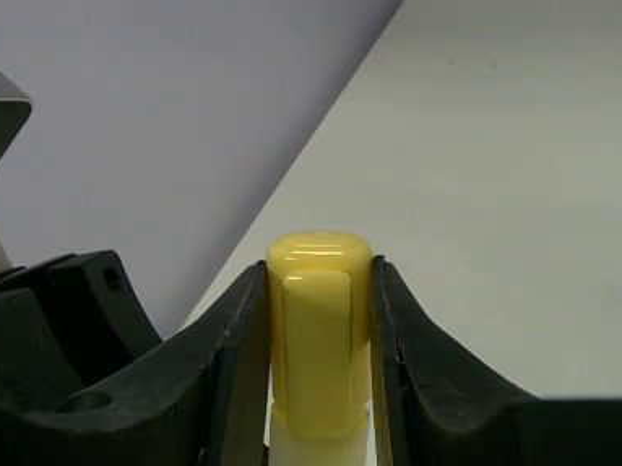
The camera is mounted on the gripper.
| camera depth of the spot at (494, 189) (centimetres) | 49.5 |
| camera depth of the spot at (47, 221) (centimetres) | 56.5 |
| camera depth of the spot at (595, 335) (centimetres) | 38.1 |
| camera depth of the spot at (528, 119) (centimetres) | 51.6 |
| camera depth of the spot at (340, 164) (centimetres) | 63.2 |
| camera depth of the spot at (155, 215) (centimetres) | 62.4 |
